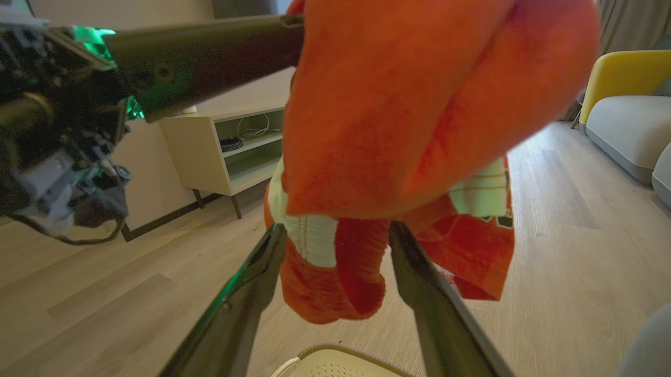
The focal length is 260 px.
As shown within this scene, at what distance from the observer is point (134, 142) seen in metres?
1.222

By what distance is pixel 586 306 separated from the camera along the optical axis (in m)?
0.690

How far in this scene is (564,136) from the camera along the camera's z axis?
2.219 meters

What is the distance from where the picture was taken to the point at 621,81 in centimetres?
196.7

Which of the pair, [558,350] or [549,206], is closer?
[558,350]

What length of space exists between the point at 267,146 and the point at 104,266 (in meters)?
1.101

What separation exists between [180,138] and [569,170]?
221.8cm

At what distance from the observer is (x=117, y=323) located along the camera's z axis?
2.613ft

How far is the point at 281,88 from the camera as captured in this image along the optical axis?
192.0 centimetres

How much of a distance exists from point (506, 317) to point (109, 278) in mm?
1413

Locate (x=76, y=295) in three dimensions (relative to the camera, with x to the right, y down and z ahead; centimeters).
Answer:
(-97.8, 40.7, 93.6)

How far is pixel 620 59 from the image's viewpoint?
1.932m

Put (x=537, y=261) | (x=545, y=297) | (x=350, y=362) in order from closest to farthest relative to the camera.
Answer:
(x=350, y=362)
(x=545, y=297)
(x=537, y=261)

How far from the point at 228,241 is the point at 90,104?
118.9 centimetres

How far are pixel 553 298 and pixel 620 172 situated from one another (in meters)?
1.324

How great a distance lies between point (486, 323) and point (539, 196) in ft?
3.112

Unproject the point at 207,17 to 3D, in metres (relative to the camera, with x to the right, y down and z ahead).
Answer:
(-0.691, -0.932, 1.380)

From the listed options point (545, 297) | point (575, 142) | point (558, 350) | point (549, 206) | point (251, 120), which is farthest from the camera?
point (575, 142)

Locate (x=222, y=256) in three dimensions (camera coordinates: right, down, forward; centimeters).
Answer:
(-47.2, 28.7, 108.0)

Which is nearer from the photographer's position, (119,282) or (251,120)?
(119,282)

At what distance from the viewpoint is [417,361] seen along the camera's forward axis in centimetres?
58.3

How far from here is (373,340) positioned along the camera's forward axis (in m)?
0.669

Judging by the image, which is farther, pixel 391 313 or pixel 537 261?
pixel 537 261
